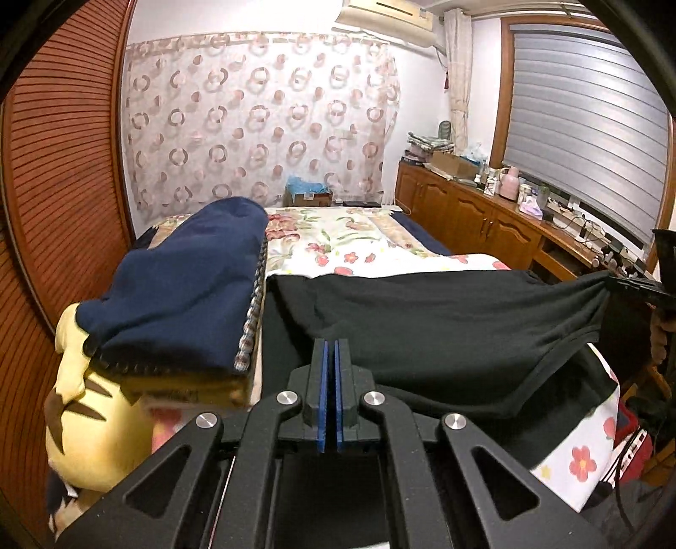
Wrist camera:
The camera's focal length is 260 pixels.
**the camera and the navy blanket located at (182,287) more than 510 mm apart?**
No

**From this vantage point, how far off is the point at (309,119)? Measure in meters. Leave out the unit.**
1.615

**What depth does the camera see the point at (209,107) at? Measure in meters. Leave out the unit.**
1.328

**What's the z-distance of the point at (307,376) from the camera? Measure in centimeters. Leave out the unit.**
9.0

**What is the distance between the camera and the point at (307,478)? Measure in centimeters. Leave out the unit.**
15.6

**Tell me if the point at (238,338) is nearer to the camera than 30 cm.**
Yes

